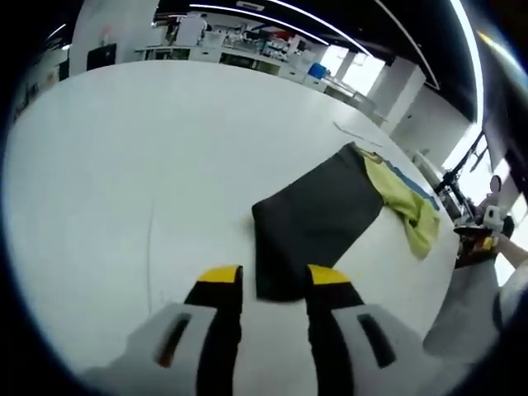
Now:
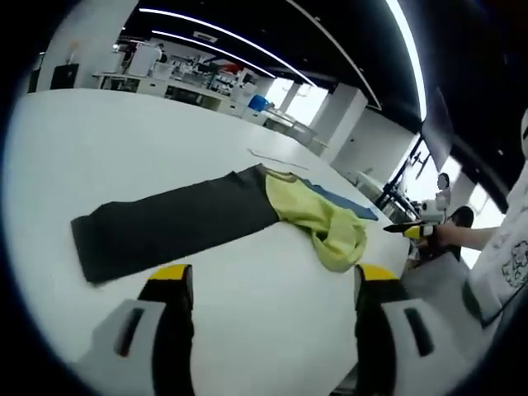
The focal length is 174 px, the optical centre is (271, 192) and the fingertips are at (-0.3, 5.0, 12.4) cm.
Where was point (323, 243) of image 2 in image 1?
[414, 230]
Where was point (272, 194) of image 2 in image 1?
[373, 177]
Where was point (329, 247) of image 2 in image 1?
[419, 235]
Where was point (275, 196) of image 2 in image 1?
[376, 180]
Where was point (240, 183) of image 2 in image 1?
[345, 164]
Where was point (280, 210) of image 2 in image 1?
[385, 195]
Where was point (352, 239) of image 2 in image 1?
[432, 231]
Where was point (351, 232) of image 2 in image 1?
[432, 224]
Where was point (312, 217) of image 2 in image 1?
[406, 204]
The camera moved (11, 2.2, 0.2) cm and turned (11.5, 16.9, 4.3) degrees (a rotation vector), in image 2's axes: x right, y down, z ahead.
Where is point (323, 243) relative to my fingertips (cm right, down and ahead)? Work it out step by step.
Match in image 1: (414, 230)
Lens distortion: too large to triangulate
Depth ≈ 29.8 cm
Right of the camera ≈ 9.3 cm
Down from the camera ≈ 9.3 cm
Offset = (right, down, depth) - fingertips = (9.3, 9.3, 29.8) - (-0.3, 5.0, 12.4) = (9.6, 4.3, 17.4) cm
Between the fingers? no
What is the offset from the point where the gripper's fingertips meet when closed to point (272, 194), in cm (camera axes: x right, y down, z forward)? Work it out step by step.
Match in image 1: (373, 177)
Lens distortion: too large to triangulate
Depth ≈ 37.9 cm
Right of the camera = (x - centre x) * depth / focal length = (272 - 271) * 37.9 / 174 = 0.2 cm
Down from the camera = (y - centre y) * depth / focal length = (194 - 192) * 37.9 / 174 = 0.4 cm
Offset = (right, down, depth) - fingertips = (0.2, 0.4, 37.9) - (-0.3, 5.0, 12.4) = (0.5, -4.6, 25.5) cm
Between the fingers? no
